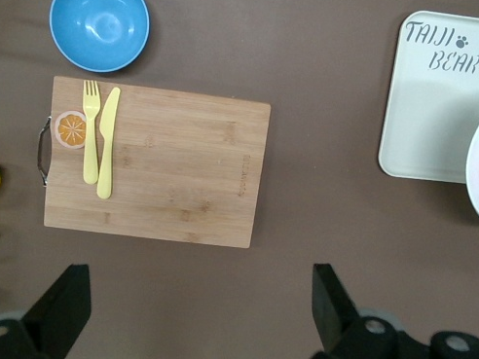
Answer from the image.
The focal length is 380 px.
The camera is separated from the cutting board seen at column 187, row 149 by 58.9 centimeters.
To fit around the orange seen at column 70, row 125, the fingers should spread 4.6 centimeters.
From the tray seen at column 458, row 62 to the orange seen at column 70, row 125 it is 62.0 centimeters.
